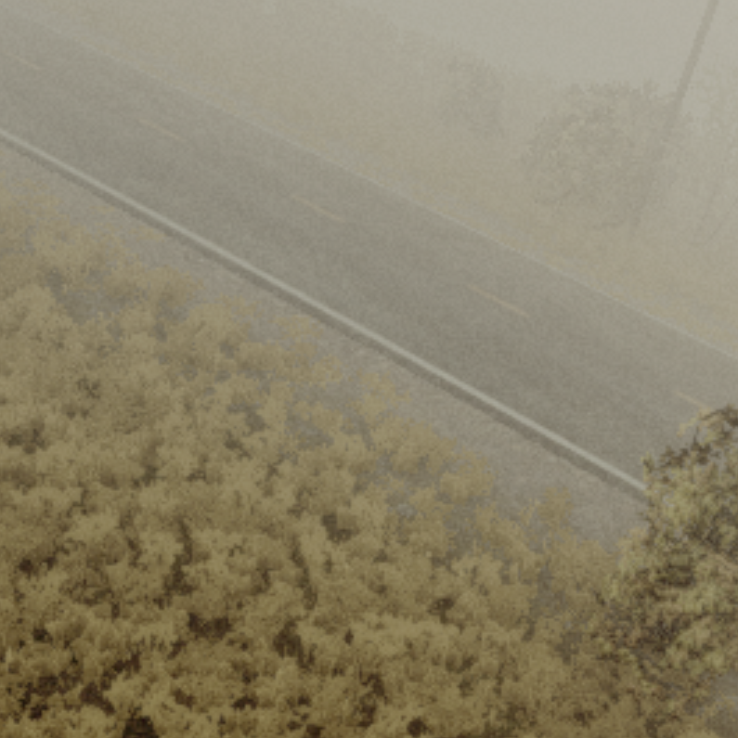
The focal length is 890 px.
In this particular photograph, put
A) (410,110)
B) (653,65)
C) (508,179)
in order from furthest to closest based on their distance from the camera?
1. (653,65)
2. (410,110)
3. (508,179)

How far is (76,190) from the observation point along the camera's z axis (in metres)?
19.9

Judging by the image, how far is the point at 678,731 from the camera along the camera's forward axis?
9.03 m

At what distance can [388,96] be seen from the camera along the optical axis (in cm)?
3311

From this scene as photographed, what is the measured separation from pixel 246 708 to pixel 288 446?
495 centimetres

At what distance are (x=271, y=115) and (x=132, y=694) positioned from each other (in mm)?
22999

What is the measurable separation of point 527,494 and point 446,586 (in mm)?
2963

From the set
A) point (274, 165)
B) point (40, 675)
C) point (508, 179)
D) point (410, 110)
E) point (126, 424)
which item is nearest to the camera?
point (40, 675)

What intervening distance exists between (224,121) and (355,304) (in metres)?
10.9

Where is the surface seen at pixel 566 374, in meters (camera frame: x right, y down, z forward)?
(3.69, 0.13, 16.30)

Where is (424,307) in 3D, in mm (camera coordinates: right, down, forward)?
(1184, -1090, 17751)

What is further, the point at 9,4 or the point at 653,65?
the point at 653,65

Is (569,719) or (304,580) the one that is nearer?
(569,719)

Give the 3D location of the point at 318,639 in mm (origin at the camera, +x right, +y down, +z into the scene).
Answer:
(-509, 2874, 9338)

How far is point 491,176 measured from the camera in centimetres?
2834

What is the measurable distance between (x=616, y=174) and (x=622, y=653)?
65.9ft

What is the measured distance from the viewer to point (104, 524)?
10279 mm

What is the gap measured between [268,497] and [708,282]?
1649 centimetres

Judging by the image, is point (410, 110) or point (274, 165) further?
point (410, 110)

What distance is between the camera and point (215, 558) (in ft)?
32.6

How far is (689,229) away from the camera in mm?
28454
